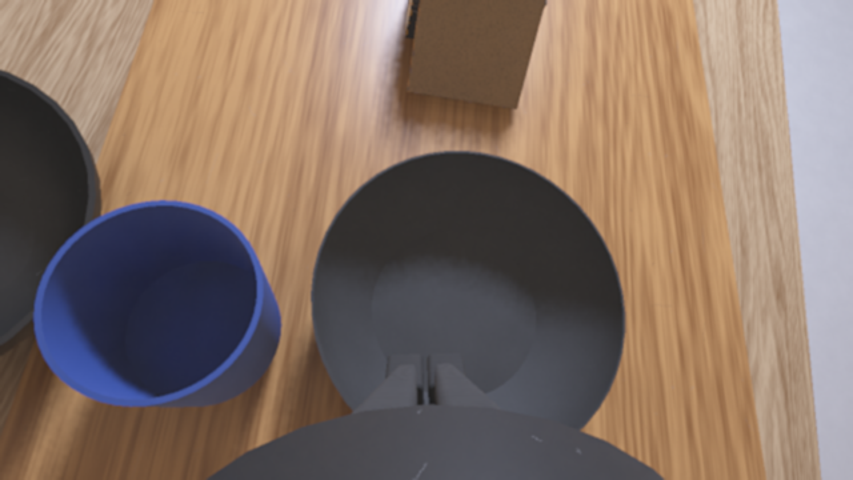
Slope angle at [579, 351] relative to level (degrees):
50
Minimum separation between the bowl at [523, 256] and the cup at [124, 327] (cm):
1.8
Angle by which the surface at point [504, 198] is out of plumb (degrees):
38
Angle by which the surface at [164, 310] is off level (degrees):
0
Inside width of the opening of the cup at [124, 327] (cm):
7.9
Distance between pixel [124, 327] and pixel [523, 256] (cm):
23.3
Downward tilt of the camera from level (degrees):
68
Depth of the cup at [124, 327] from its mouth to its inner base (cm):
7.8
